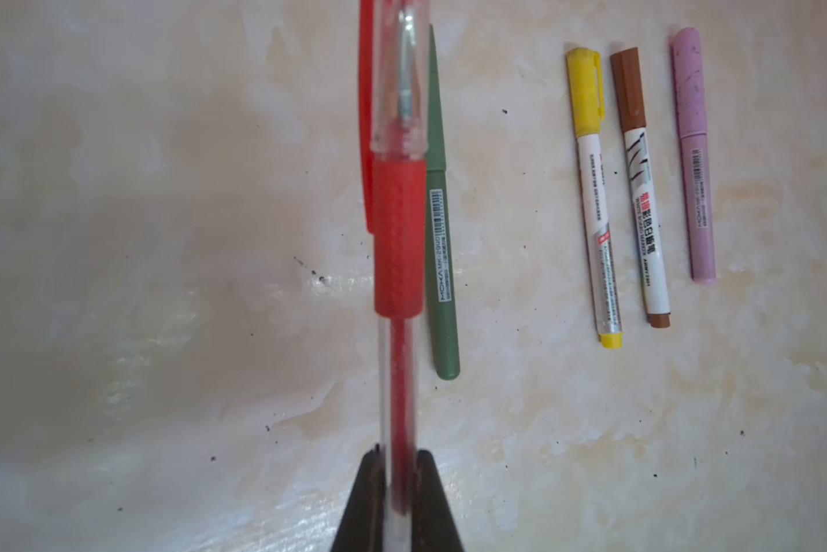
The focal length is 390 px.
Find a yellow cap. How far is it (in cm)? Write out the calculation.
Location: (582, 60)
Edge pixels: (582, 47), (592, 133)
Size in pixels = sqrt((592 - 582)**2 + (133 - 47)**2) = 87 px
Actual size ~ 4.1 cm
Depth = focal length * actual size / size in pixels = 390 * 4.1 / 87 = 18.4 cm
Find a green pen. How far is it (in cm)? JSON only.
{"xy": [440, 262], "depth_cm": 15.8}
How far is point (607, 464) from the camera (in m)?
0.197
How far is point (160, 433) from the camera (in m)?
0.129
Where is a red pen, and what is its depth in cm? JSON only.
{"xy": [393, 50], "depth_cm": 6.7}
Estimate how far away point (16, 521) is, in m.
0.115
